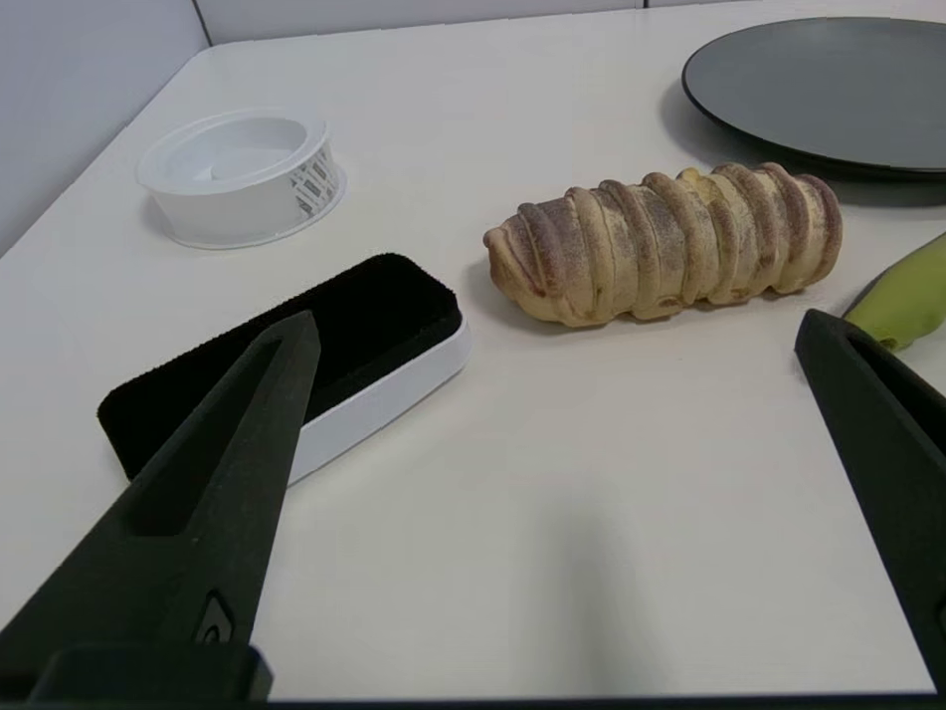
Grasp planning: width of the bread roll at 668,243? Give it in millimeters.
59 mm.
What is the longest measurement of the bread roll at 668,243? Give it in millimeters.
143 mm.
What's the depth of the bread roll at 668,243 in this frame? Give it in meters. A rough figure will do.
0.25 m.
